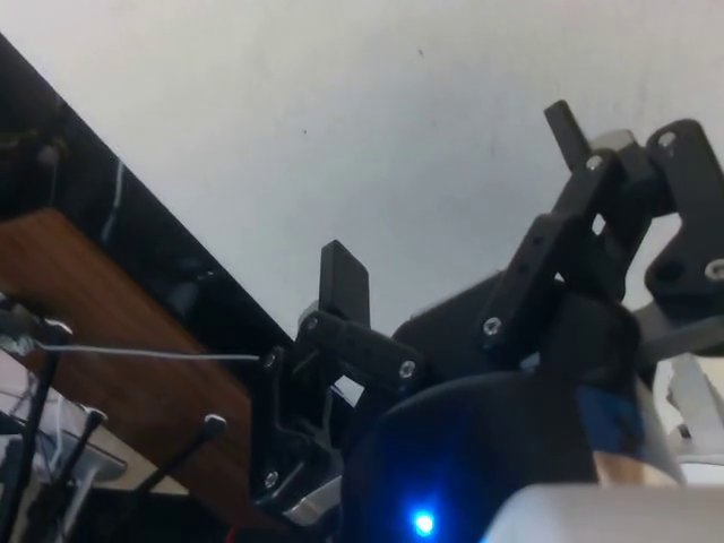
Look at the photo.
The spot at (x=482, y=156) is 0 centimeters above the tabletop.
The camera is 36 centimeters above the tabletop.
